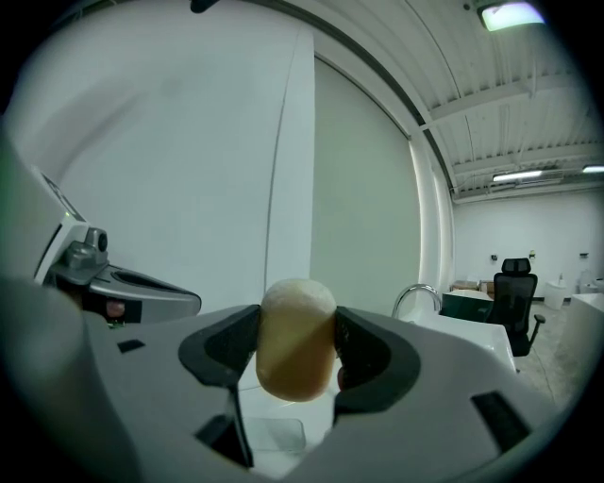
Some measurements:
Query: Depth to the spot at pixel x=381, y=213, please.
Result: Looks like 0.789 metres.
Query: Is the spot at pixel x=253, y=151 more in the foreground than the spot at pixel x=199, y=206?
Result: no
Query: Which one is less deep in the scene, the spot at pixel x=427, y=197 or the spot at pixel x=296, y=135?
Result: That would be the spot at pixel x=296, y=135.
